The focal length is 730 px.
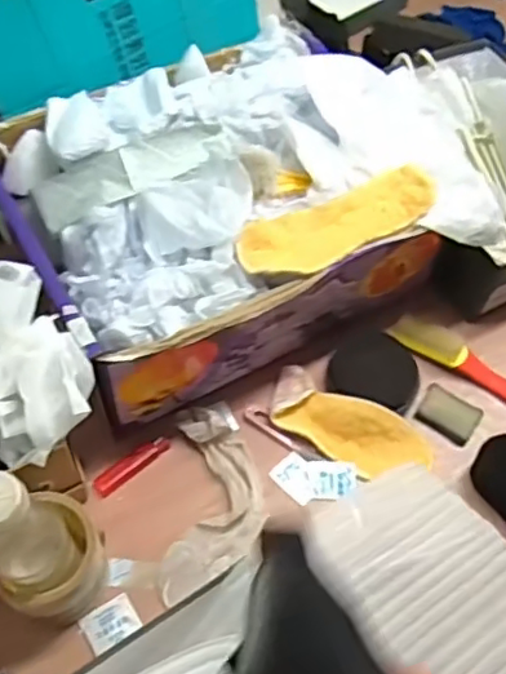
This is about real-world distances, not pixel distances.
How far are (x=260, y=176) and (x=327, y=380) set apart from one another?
214mm

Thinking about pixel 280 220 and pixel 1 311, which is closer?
pixel 1 311

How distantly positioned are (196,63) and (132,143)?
0.142m

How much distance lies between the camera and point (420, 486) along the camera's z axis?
60.4 centimetres

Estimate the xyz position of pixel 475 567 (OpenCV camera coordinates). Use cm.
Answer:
(17.4, 18.0, 56.2)

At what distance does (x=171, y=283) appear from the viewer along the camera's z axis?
2.015ft

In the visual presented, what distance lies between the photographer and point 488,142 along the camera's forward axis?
0.886 m

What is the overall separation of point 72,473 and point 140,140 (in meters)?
0.315

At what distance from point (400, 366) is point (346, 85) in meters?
0.281

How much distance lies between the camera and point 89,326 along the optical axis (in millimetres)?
629

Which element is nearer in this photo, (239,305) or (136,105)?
(239,305)

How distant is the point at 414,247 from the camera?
28.33 inches

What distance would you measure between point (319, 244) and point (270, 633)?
474mm

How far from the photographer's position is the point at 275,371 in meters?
0.747

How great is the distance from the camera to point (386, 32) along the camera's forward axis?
96.7 cm

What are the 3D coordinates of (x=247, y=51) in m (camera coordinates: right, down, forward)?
(-0.006, -0.310, 0.797)

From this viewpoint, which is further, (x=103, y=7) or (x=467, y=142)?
(x=467, y=142)

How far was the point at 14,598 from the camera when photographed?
0.552 meters

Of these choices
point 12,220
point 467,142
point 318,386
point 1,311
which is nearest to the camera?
point 1,311

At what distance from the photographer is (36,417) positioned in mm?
562

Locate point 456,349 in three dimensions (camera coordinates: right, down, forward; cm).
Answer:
(21.2, 1.3, 75.6)

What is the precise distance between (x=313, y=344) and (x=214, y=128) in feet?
0.804

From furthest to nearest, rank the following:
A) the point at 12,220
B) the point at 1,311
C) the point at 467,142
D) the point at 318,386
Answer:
the point at 467,142, the point at 318,386, the point at 12,220, the point at 1,311
